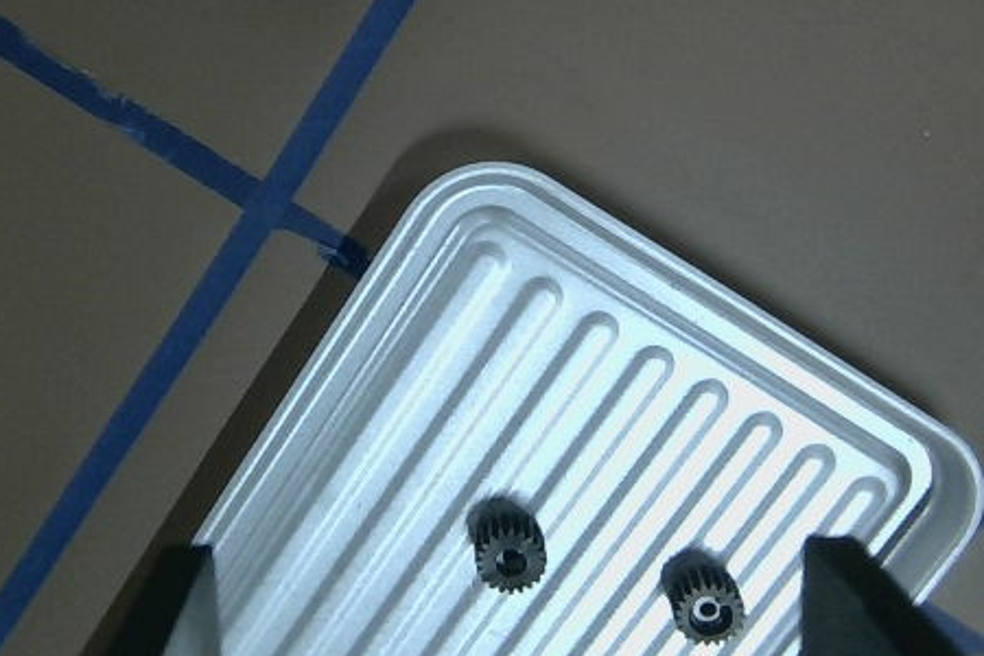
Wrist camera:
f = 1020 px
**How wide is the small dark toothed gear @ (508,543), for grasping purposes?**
0.8 in

